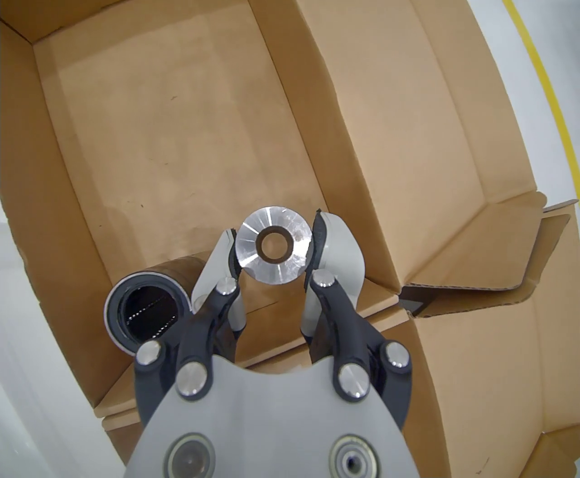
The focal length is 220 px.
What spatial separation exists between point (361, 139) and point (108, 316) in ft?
0.601

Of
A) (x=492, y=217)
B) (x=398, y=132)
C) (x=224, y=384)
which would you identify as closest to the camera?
(x=224, y=384)

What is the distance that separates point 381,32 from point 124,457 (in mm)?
368

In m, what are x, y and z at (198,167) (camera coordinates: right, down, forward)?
(-0.073, -0.055, 0.186)

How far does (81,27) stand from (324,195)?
26.9 cm

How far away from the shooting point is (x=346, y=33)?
142 millimetres

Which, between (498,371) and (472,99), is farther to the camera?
(472,99)

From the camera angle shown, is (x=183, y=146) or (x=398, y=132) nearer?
(x=398, y=132)

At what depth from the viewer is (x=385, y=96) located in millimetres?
153

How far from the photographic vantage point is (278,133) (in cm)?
19.1

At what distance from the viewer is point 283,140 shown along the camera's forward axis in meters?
0.191

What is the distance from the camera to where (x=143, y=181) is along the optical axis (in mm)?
183

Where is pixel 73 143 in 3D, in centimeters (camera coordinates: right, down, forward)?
(-18.2, -7.6, 17.7)

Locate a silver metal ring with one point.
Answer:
(273, 251)

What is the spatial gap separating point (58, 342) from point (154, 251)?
8.5 cm

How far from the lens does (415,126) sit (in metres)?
0.170

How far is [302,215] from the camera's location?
0.195 meters

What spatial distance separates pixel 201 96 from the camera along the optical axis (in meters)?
0.184
